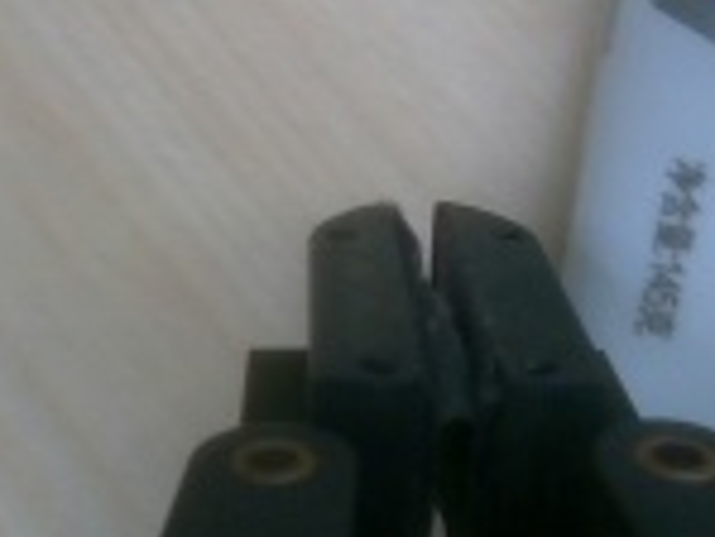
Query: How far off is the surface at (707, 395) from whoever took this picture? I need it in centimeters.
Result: It's 9 centimeters away.
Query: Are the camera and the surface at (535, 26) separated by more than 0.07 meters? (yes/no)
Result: yes
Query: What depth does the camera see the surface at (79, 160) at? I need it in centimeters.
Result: The camera is 13 centimeters from the surface at (79, 160).
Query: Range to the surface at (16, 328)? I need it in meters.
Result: 0.13 meters from the camera.
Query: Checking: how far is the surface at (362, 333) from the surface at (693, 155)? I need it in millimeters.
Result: ~52 millimeters
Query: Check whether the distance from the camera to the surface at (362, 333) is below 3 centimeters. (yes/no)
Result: no
